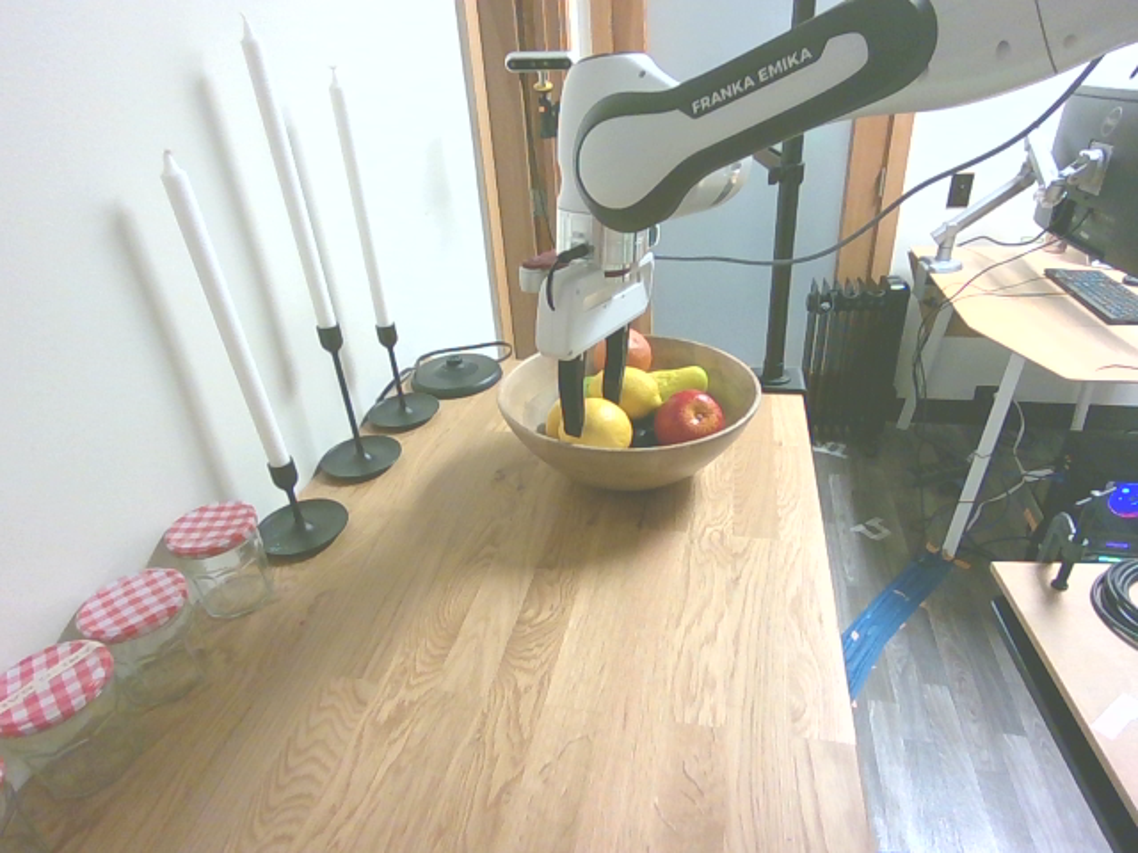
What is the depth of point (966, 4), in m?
0.414
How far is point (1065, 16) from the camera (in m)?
0.400
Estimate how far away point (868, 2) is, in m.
0.420
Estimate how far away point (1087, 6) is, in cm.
39.4
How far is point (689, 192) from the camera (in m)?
0.520
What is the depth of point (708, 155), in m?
0.485
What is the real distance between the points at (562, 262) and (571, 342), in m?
0.071
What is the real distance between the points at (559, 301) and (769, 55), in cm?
25.5
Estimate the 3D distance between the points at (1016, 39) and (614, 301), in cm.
37.7
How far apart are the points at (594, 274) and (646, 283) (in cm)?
13.5
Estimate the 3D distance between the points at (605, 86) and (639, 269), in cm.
20.5
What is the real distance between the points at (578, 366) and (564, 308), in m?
0.076
